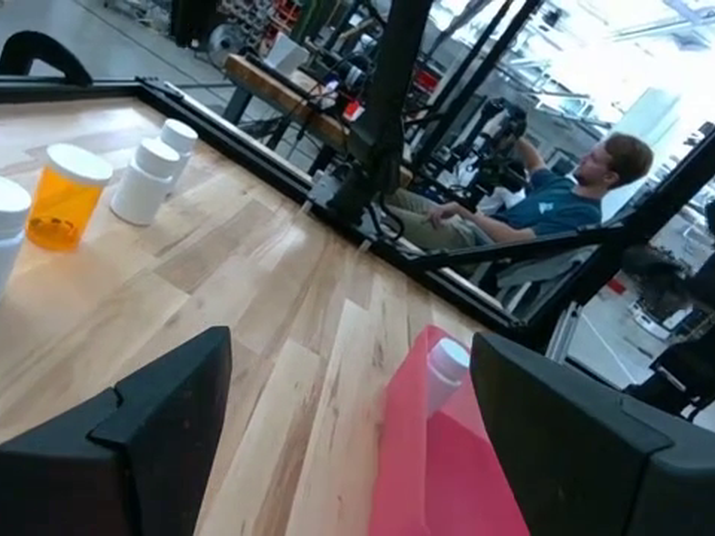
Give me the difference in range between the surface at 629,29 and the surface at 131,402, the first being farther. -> ~4424 mm
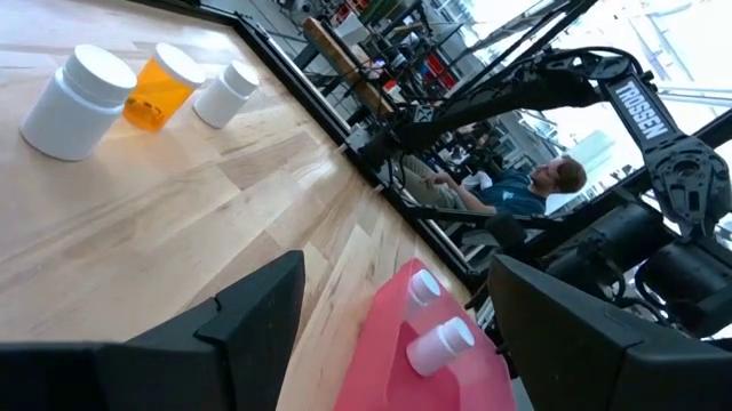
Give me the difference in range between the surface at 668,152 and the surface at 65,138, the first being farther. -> ~135 mm
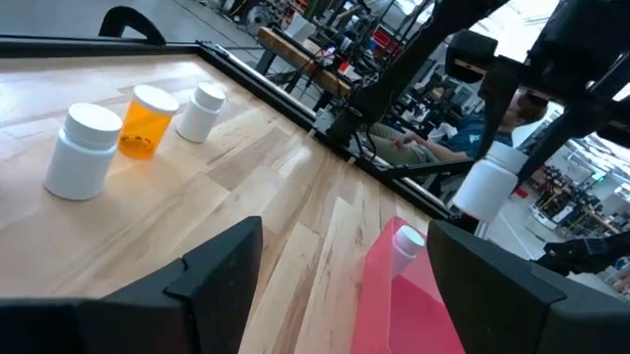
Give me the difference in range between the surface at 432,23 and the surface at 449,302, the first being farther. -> ~473 mm
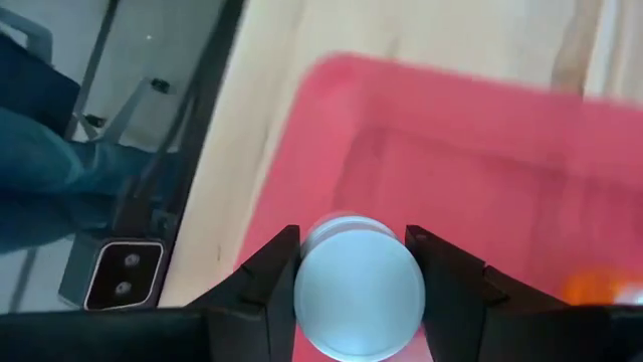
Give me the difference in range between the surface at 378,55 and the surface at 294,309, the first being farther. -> ~123 mm
